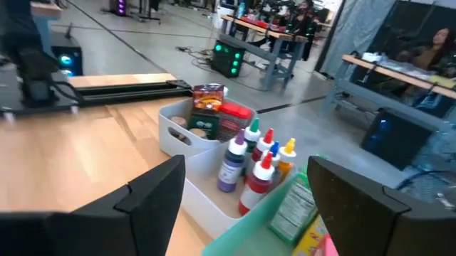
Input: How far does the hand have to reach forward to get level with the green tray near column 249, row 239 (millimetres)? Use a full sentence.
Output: Only counting the approach direction, the green tray near column 249, row 239 is forward of the fingertip plane by 161 millimetres.
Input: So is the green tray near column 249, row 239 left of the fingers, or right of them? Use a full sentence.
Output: To center on the green tray near column 249, row 239, the arm must translate right.
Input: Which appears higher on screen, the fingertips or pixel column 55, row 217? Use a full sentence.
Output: In the camera image, the fingertips appear higher than pixel column 55, row 217.
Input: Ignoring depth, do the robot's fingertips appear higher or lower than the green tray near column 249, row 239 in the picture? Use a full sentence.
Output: In the picture, the robot's fingertips appear higher than the green tray near column 249, row 239.
